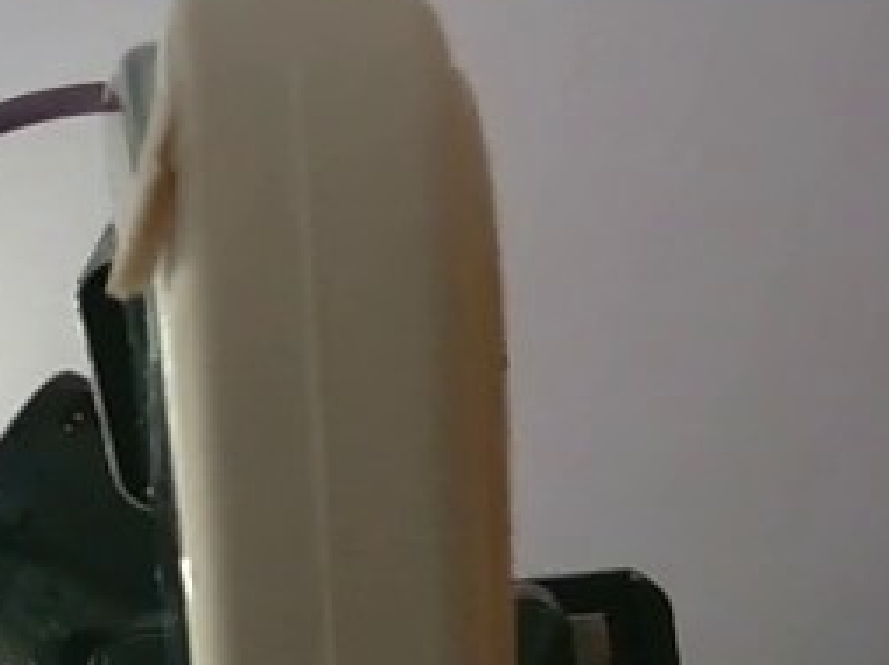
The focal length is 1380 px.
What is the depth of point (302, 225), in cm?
6.5
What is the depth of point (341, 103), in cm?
6.6
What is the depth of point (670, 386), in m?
0.660
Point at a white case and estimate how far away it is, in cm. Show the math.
Position in the image: (306, 232)
Opposite edges: (182, 592), (510, 569)
Size in pixels = sqrt((510 - 182)^2 + (592 - 569)^2) = 329 px
Physical size ≈ 1.6 cm
Depth = focal length * physical size / size in pixels = 1380 * 1.6 / 329 = 6.7 cm
